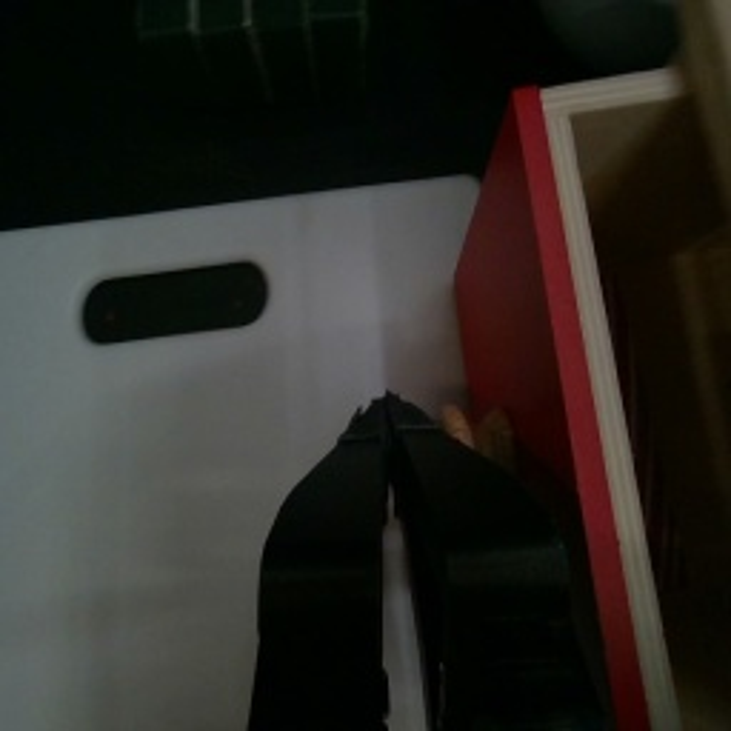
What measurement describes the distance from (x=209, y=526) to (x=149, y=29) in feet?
0.49

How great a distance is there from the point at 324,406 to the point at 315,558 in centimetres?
11.3

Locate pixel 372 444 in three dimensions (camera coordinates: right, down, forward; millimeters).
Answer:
(2, 14, 108)

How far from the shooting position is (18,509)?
17.8cm

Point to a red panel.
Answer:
[529,372]

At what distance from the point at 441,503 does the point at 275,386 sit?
0.12m

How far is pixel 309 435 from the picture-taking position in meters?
0.18

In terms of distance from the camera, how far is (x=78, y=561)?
0.570ft

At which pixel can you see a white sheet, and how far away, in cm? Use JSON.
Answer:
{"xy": [258, 429], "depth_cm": 18.3}

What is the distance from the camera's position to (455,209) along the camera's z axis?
0.20 m

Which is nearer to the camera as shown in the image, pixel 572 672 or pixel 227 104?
pixel 572 672

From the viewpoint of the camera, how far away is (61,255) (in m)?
0.20

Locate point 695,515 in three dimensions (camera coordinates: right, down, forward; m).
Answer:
(0.126, 0.042, 0.169)

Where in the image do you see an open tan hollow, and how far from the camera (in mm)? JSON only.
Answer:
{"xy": [652, 286], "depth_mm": 185}

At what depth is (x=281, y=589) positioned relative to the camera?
7.1cm

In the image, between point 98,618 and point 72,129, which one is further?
point 72,129

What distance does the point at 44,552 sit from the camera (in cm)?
17.5

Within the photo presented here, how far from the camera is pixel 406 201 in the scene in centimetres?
20.4

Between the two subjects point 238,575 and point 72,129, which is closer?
point 238,575

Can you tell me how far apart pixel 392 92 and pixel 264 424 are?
13.3 cm
